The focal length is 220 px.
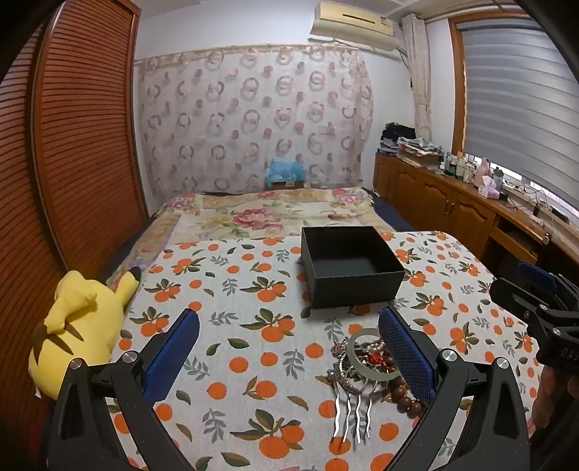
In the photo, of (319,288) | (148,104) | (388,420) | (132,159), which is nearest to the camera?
(388,420)

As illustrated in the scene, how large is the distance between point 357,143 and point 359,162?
0.683 feet

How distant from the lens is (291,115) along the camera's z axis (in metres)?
1.845

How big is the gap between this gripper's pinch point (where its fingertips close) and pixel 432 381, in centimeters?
9.2

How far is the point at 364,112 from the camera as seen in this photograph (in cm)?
185.5

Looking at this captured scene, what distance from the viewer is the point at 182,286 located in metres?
0.320

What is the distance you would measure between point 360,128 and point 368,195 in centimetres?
96.0

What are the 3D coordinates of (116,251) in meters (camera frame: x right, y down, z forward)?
(-0.825, 0.022, 0.827)

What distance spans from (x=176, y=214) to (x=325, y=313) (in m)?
1.162

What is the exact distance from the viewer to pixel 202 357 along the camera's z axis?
8.71 inches

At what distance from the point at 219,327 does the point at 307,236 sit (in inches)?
7.84

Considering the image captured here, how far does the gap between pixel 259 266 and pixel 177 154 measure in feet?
6.601

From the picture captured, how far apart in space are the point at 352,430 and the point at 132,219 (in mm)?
1309

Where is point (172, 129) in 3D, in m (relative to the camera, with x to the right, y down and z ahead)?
(-1.109, -1.111, 1.690)

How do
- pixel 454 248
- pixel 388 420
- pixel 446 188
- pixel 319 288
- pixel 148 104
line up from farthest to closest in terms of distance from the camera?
pixel 148 104
pixel 446 188
pixel 454 248
pixel 319 288
pixel 388 420

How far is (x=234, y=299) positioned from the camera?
0.303 meters

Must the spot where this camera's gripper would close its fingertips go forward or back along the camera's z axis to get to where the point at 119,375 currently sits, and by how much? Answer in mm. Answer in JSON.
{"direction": "back", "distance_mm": 81}

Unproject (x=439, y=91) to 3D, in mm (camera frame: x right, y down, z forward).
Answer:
(1443, -1488, 1363)

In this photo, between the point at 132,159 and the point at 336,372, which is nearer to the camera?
the point at 336,372

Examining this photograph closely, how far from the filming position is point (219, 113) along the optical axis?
171.4 cm

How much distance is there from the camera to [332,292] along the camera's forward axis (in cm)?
27.4

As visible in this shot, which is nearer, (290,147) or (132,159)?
(132,159)

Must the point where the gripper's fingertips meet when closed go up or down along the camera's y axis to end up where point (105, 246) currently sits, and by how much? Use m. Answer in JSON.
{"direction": "up", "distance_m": 0.035}

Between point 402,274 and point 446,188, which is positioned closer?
point 402,274

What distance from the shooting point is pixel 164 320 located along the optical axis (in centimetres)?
26.1

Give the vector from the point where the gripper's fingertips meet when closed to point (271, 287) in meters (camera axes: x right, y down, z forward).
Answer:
(-0.026, 0.025, 0.196)

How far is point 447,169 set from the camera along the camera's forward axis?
1.464 m
